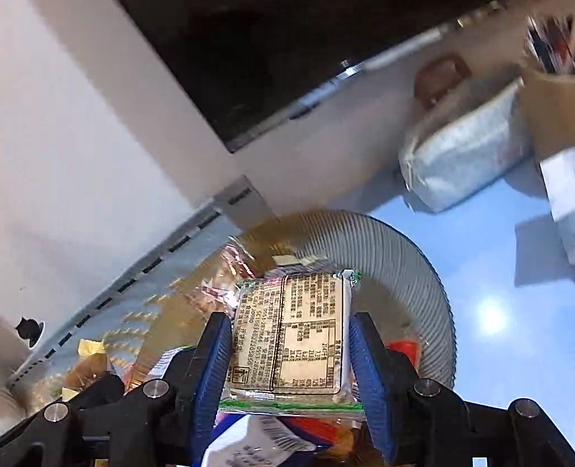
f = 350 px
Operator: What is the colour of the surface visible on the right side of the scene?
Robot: Light blue.
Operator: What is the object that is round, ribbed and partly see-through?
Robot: It is an open container, such as a bowl or basket.
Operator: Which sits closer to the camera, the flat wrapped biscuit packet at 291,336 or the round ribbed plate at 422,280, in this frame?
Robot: The closer one is the flat wrapped biscuit packet.
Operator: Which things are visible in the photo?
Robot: The photo shows a black gripper, a brown block in clear wrapping, a round ribbed container with colourful items in it, a whitish bag, and a brown box.
